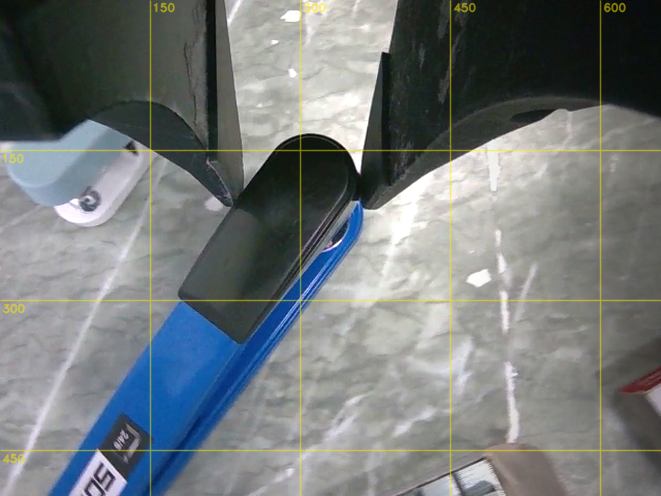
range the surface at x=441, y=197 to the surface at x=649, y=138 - 9.0cm
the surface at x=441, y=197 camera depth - 19.1cm
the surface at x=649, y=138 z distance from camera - 20.0cm
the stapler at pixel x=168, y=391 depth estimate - 13.7cm
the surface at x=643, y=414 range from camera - 17.2cm
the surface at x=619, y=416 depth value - 17.8cm
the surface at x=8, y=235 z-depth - 18.0cm
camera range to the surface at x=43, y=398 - 16.9cm
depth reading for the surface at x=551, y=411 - 17.7cm
